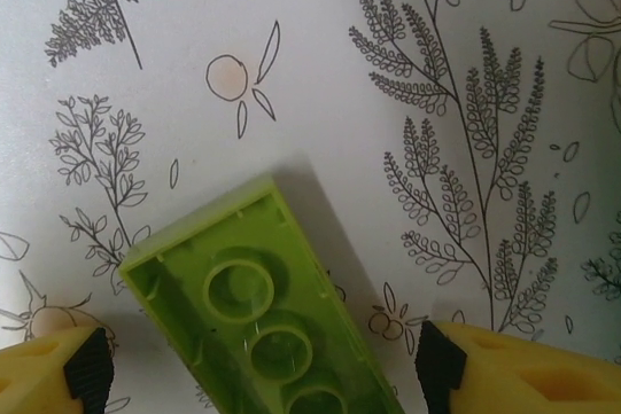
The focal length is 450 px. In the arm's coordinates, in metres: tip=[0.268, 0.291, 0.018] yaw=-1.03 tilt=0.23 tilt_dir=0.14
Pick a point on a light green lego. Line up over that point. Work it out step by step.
Light green lego: at (273, 341)
Where the gripper would land: (265, 345)
Error right in the picture ≈ 0.002 m
Error up in the picture ≈ 0.003 m
Picture right, in the arm's axes = (cos(yaw), sin(yaw)) = (cos(-1.03), sin(-1.03)) = (0.515, -0.857)
Picture up, in the arm's axes = (-sin(yaw), cos(yaw)) = (0.857, 0.515)
Move = error right × picture right + error up × picture up = 0.002 × (0.515, -0.857) + 0.003 × (0.857, 0.515) = (0.004, 0.000) m
Goal = tip + move = (0.268, 0.291) + (0.004, 0.000) = (0.272, 0.291) m
Distance to move = √(0.004² + 0.000²) = 0.004 m
Lined up before moving (within 0.02 m)? 0.004 < 0.02, so yes
